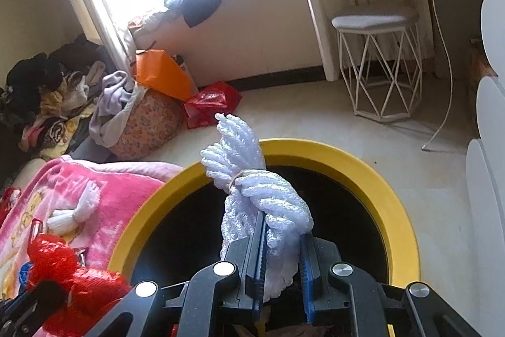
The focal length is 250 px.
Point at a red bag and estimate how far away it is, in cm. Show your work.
Position in the image: (218, 96)
Endpoints: (187, 122), (234, 88)
Size in the image = √((234 − 187)² + (122 − 88)²) = 58 px
Physical size ≈ 36.2 cm
Distance from the camera = focal length × physical size / size in the image = 250 × 36.2 / 58 = 156.0 cm
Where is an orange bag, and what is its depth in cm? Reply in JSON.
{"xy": [157, 70], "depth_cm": 132.0}
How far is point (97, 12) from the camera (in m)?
1.20
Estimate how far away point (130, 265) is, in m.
0.20
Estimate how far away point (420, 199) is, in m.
0.71
